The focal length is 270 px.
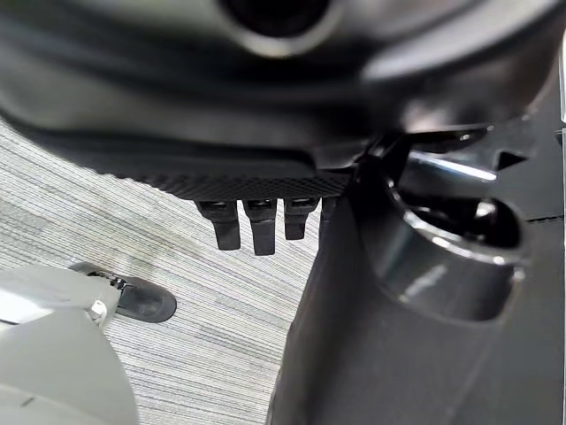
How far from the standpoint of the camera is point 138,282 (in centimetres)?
53.4

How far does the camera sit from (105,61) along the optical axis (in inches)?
1.86

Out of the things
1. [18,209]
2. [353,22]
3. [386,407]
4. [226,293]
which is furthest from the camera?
[226,293]

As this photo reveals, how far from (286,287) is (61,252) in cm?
46.6

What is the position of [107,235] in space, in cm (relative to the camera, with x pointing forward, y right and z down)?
(51.4, -35.7, 2.3)

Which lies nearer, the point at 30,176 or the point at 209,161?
the point at 209,161

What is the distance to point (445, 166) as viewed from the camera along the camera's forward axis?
5.6cm

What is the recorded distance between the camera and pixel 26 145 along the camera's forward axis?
46.0 cm

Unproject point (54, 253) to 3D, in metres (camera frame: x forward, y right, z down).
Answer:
(0.480, -0.428, 0.053)

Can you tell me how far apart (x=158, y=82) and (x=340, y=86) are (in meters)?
0.034

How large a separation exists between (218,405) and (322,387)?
696 mm

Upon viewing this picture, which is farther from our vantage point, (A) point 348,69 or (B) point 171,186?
(B) point 171,186

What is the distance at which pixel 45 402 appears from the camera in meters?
0.103

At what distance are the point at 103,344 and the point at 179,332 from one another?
17.61 inches

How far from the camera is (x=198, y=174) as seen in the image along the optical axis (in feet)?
0.250

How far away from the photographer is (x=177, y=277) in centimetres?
57.0

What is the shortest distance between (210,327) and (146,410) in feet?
0.642

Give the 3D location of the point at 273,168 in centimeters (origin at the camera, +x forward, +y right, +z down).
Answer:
(7.3, -0.6, -1.5)

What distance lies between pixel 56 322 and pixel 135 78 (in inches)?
8.52

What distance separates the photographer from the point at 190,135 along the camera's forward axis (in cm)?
6.0

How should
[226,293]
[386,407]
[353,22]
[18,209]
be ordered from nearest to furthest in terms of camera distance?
[353,22] < [386,407] < [18,209] < [226,293]

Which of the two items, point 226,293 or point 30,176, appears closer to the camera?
point 30,176

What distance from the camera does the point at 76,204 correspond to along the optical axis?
49.3 centimetres
